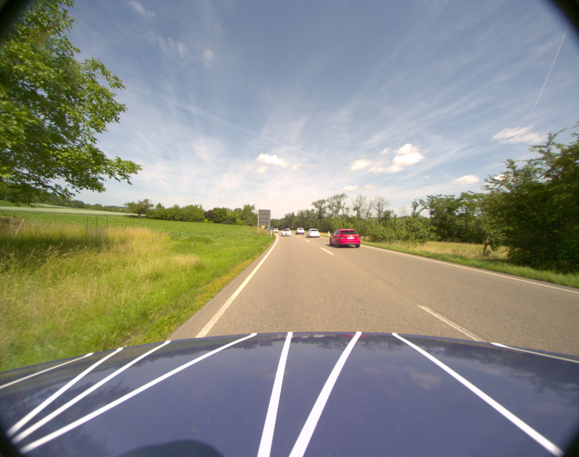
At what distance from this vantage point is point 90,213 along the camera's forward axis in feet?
231

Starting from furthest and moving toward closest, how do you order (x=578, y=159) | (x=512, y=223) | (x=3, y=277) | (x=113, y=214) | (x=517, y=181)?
1. (x=113, y=214)
2. (x=512, y=223)
3. (x=517, y=181)
4. (x=578, y=159)
5. (x=3, y=277)

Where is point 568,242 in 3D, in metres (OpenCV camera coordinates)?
(10.13, 0.43, 7.41)

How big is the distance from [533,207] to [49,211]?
3953 inches

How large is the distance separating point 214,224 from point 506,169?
7439 cm

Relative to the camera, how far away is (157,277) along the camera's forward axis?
6797 mm

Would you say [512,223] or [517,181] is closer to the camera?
[517,181]

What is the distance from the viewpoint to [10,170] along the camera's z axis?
5379 millimetres

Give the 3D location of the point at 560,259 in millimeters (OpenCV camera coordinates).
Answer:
(9573, 1018, 7202)

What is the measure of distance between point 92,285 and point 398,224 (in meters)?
29.4

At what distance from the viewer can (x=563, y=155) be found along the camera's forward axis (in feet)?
21.2

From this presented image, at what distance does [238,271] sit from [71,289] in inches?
175

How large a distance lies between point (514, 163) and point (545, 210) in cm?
231

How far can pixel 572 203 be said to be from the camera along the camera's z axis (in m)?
7.03

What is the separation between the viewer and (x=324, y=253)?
12934 millimetres

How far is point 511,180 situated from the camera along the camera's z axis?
8412mm

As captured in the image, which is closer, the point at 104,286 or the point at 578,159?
the point at 104,286

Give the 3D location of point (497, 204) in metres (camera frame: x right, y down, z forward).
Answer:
(10.20, -1.30, 10.03)

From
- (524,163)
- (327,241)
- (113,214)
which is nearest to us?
(524,163)

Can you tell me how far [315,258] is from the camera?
36.2 ft

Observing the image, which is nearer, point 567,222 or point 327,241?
point 567,222

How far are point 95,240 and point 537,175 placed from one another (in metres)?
21.4

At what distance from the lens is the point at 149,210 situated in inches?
3041
